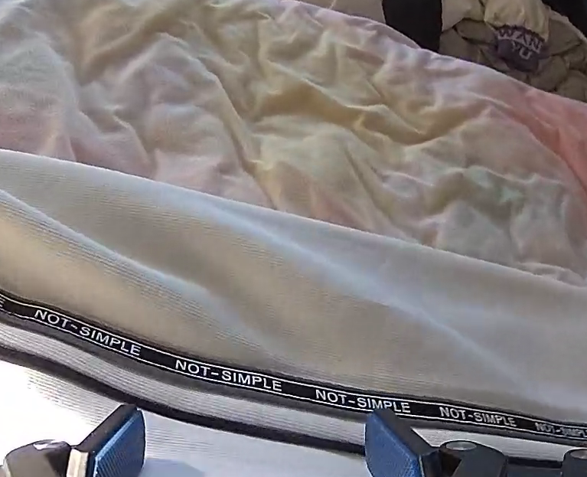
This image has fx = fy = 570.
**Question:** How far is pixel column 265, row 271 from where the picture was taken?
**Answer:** 9.5in

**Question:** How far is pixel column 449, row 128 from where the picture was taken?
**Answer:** 18.4in

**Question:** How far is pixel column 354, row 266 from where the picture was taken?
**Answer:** 10.6in

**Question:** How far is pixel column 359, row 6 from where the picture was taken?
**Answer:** 37.9in

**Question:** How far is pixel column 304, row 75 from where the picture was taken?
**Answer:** 17.4in

